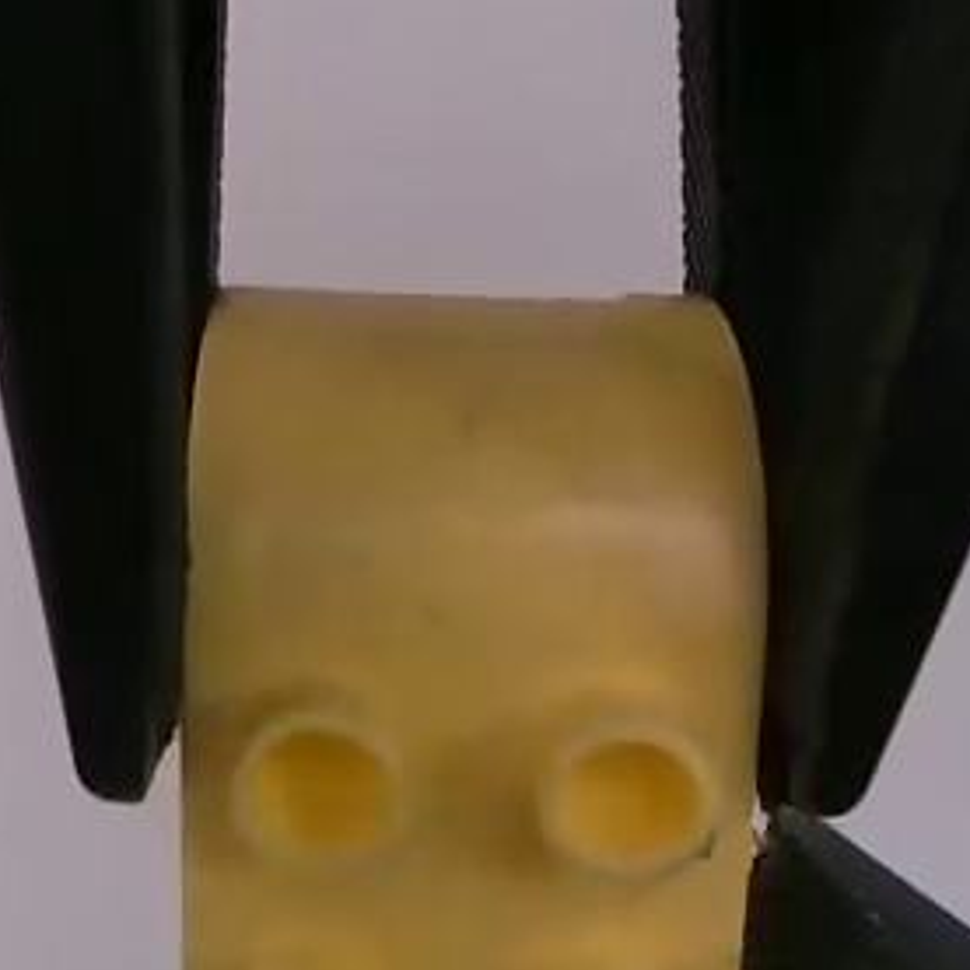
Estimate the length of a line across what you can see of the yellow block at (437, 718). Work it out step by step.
Real size ≈ 3.0 cm
Endpoints: (187, 712), (754, 726)
Apparent size = √((754 - 187)² + (726 - 712)²) = 567 px
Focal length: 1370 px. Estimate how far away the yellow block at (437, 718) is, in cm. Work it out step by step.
Distance = focal length × real size / apparent size = 1370 × 3.0 / 567 = 7.2 cm
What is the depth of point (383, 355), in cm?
7.9
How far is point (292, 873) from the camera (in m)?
0.075
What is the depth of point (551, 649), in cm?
7.3
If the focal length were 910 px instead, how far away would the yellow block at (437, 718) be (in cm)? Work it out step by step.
Distance = focal length × real size / apparent size = 910 × 3.0 / 567 = 4.8 cm
